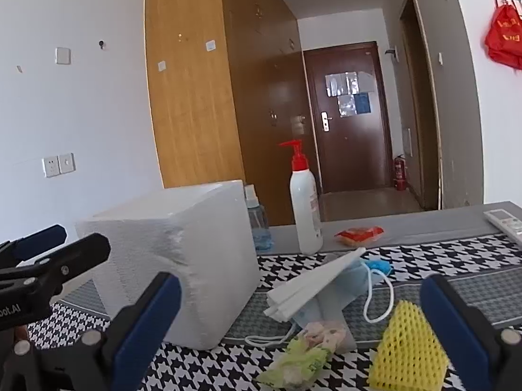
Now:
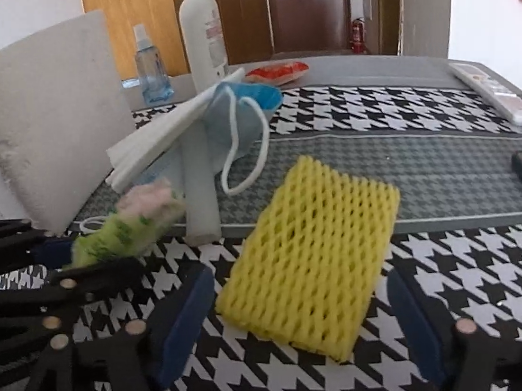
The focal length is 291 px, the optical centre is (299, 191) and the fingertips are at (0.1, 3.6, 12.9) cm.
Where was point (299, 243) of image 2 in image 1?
[407, 345]
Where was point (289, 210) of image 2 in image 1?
[399, 330]
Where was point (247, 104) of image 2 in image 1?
[376, 274]
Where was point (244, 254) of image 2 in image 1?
[379, 353]
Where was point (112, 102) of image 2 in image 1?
[249, 251]
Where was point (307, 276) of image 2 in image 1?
[414, 360]
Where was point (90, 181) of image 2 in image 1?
[236, 310]
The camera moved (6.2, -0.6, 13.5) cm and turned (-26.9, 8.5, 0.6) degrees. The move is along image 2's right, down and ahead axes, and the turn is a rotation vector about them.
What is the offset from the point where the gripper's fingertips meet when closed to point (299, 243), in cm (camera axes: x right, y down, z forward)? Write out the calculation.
Same point in image 1: (407, 345)
Lens distortion: too large to triangulate
Depth by eye: about 14.4 cm
Right of the camera = (x - centre x) * depth / focal length = (299 - 299) * 14.4 / 291 = 0.0 cm
Down from the camera = (y - centre y) * depth / focal length = (243 - 191) * 14.4 / 291 = 2.6 cm
From the fingertips = (right, down, depth) - fingertips = (0.0, 2.6, 14.4) - (0.1, 3.6, 12.9) = (-0.1, -1.0, 1.5) cm
Between the fingers? no
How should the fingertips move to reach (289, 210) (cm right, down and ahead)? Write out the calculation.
Same point in image 1: (399, 330)
Lens distortion: too large to triangulate
Depth by eye: about 15.6 cm
Right of the camera = (x - centre x) * depth / focal length = (289 - 299) * 15.6 / 291 = -0.5 cm
Down from the camera = (y - centre y) * depth / focal length = (210 - 191) * 15.6 / 291 = 1.0 cm
From the fingertips = (right, down, depth) - fingertips = (-0.5, 1.0, 15.6) - (0.1, 3.6, 12.9) = (-0.6, -2.6, 2.7) cm
Between the fingers? no
